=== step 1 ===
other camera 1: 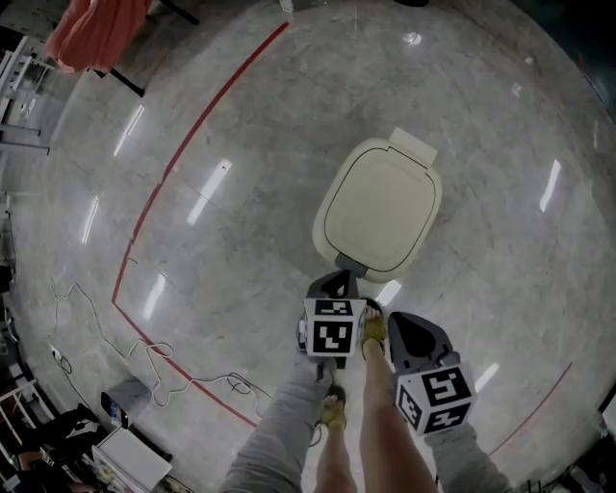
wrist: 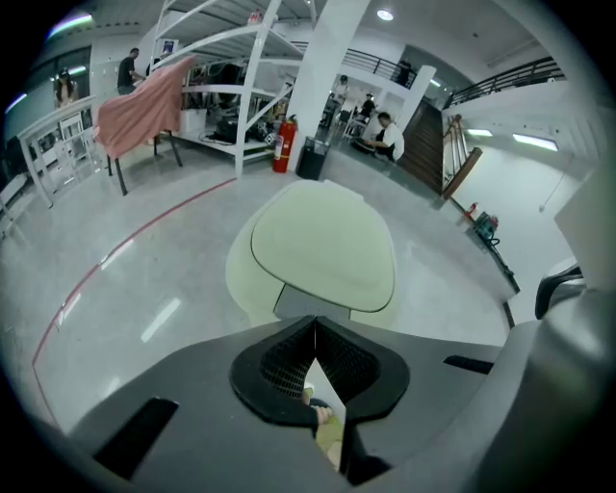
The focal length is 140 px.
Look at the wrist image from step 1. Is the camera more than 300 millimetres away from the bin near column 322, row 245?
nope
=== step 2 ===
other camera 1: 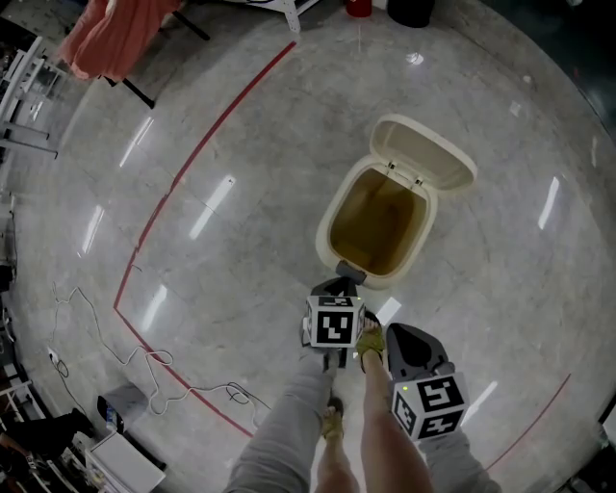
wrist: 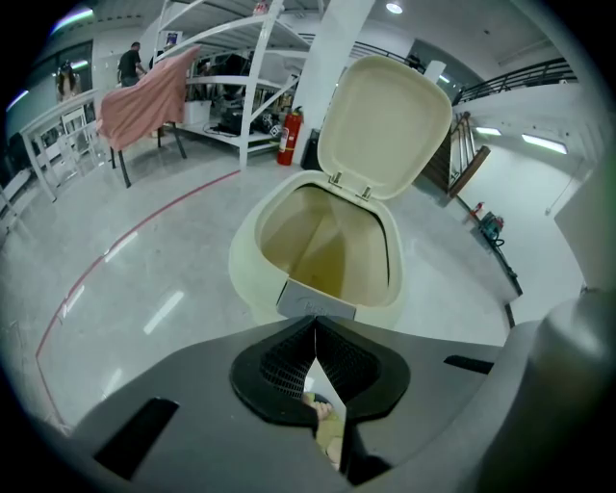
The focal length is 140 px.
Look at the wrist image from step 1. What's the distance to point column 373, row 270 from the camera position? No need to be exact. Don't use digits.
one hundred sixty-six millimetres
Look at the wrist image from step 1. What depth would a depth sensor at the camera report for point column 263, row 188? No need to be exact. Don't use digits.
nine hundred fifteen millimetres
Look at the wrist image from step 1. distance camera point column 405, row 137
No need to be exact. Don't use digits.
two thousand thirty-one millimetres
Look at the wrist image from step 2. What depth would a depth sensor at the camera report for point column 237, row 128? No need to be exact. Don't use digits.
eight hundred twenty-four millimetres
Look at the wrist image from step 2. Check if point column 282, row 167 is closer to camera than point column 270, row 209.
nope
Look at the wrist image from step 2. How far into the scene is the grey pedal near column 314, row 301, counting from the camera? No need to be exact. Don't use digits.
one hundred fourteen millimetres
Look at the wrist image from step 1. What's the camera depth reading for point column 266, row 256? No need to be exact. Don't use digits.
one hundred thirty-eight millimetres
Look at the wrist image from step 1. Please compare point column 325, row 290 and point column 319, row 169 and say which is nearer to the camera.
point column 325, row 290
